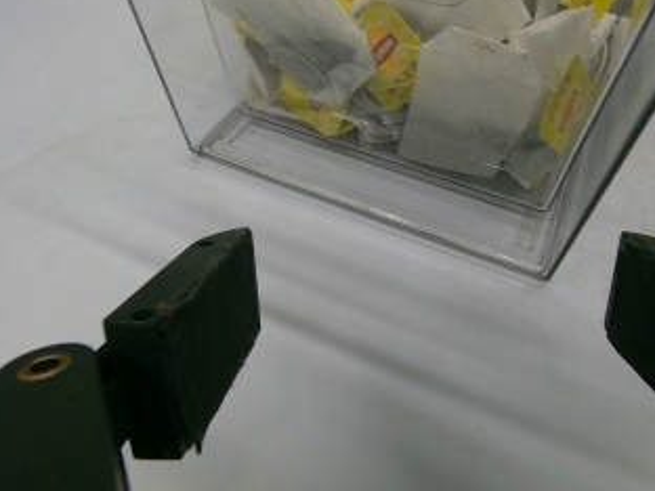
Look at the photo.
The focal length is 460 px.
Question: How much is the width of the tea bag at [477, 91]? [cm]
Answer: Somewhere near 3.8 centimetres.

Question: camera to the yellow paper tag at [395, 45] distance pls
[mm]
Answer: 151 millimetres.

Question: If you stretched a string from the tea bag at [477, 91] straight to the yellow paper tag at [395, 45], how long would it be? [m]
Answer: Around 0.032 metres.

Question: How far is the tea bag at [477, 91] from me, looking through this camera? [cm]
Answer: Roughly 14.6 centimetres from the viewpoint.

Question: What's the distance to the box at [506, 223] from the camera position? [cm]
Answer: Depth: 17.9 centimetres.

